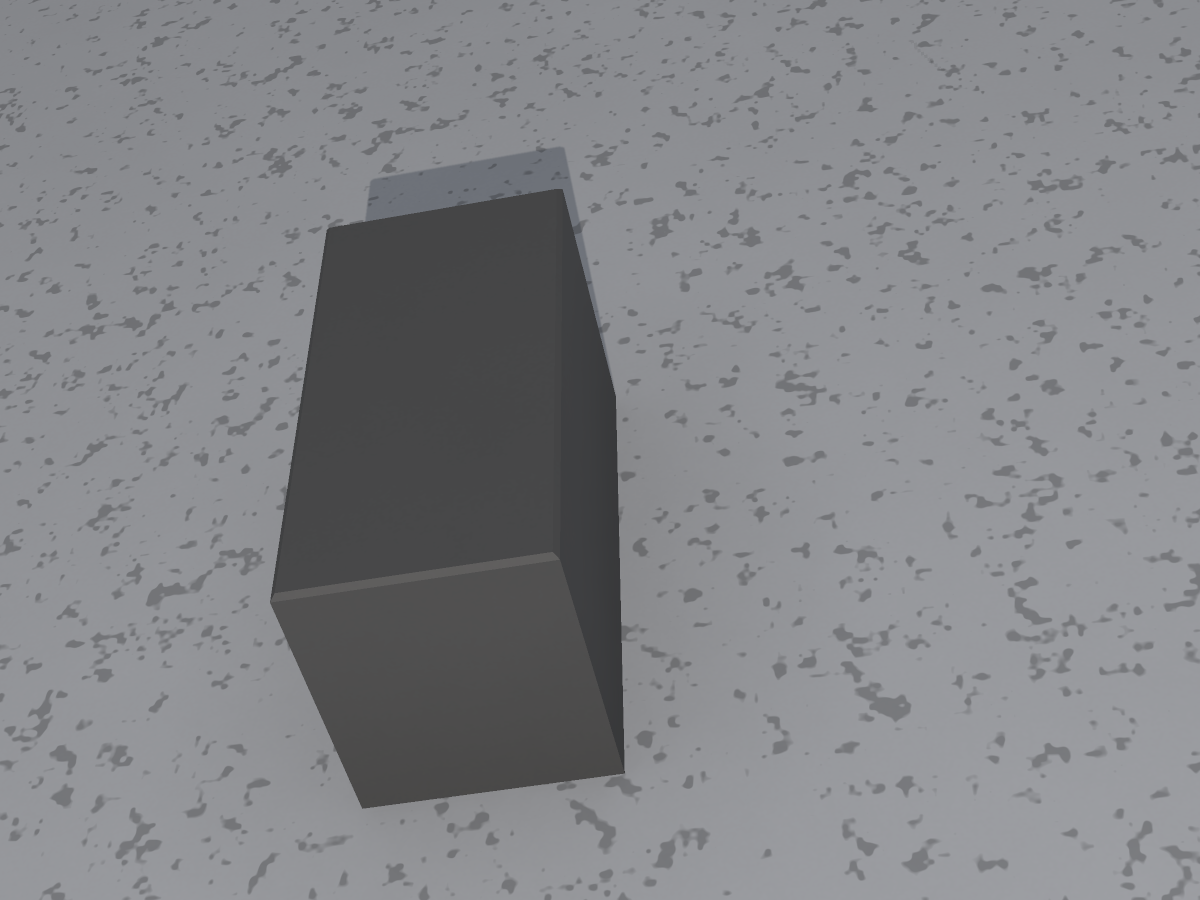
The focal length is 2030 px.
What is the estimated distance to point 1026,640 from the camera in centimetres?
29.6

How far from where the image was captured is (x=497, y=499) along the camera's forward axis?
0.272m

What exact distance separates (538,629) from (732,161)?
0.510ft

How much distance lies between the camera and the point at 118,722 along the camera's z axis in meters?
0.320

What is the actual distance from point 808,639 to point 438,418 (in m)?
0.066

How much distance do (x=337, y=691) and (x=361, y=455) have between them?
33 millimetres

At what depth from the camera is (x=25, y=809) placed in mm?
311

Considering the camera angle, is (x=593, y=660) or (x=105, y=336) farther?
(x=105, y=336)

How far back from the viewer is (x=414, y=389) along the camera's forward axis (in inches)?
11.52

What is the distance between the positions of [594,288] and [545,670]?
4.66 inches

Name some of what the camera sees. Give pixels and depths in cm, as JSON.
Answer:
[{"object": "box", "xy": [457, 507], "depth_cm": 27.2}]

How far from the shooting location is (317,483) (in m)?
0.282

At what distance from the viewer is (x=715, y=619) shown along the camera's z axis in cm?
31.1

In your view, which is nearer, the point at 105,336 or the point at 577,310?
the point at 577,310

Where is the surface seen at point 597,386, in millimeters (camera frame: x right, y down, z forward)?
(0, -10, 329)

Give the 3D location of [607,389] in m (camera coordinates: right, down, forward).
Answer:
(0.001, -0.010, 0.342)

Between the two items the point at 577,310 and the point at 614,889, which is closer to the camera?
the point at 614,889

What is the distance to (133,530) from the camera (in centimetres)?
35.4
